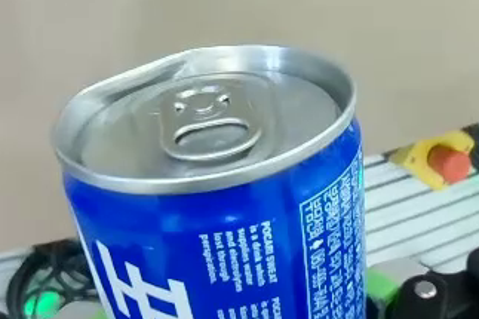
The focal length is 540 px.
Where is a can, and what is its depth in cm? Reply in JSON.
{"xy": [212, 159], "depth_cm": 8.4}
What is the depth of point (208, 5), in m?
0.43
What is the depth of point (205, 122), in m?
0.09
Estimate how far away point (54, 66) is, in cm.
42.8
